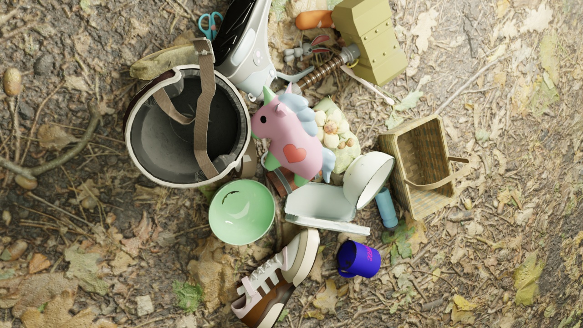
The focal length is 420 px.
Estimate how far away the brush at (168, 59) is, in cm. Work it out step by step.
Opposite edges: (129, 73), (196, 51)
Physical size across the view: about 14.2 cm
Size in pixels = sqrt((196 - 129)^2 + (73 - 51)^2) = 71 px
Depth = focal length * physical size / size in pixels = 420 * 14.2 / 71 = 84.0 cm
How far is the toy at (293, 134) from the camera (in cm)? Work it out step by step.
Opposite edges: (264, 86), (309, 181)
Physical size across the view: about 21.6 cm
Size in pixels = sqrt((309 - 264)^2 + (181 - 86)^2) = 105 px
Depth = focal length * physical size / size in pixels = 420 * 21.6 / 105 = 86.4 cm
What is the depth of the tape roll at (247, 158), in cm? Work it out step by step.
Opposite edges: (255, 143), (238, 177)
Physical size across the view: about 8.3 cm
Size in pixels = sqrt((255 - 238)^2 + (177 - 143)^2) = 38 px
Depth = focal length * physical size / size in pixels = 420 * 8.3 / 38 = 91.7 cm
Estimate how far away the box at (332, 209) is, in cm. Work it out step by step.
Opposite edges: (285, 214), (370, 229)
Physical size across the view: about 20.9 cm
Size in pixels = sqrt((370 - 285)^2 + (229 - 214)^2) = 86 px
Depth = focal length * physical size / size in pixels = 420 * 20.9 / 86 = 102.1 cm
